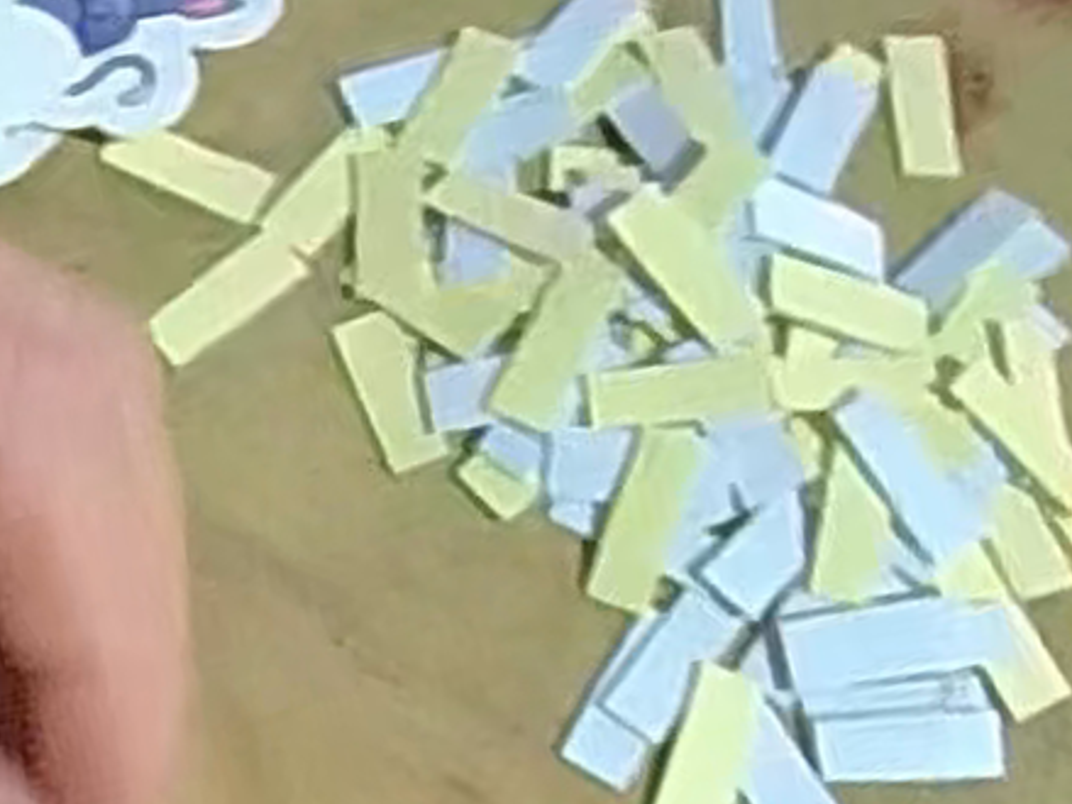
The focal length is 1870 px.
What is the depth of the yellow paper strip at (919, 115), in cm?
32.0
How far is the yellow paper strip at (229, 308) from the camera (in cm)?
30.4
